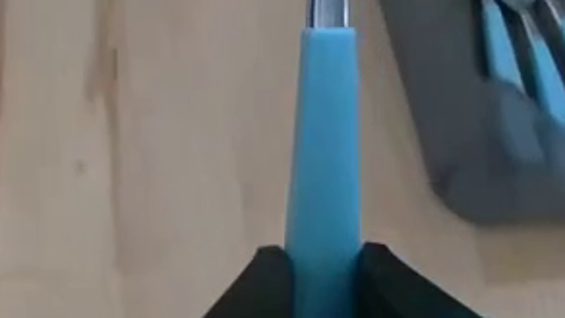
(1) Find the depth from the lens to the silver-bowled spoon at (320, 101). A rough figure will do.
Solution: ~10 centimeters
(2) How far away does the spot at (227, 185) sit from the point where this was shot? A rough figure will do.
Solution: ~25 centimeters
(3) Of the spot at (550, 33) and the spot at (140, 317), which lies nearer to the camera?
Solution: The spot at (140, 317)
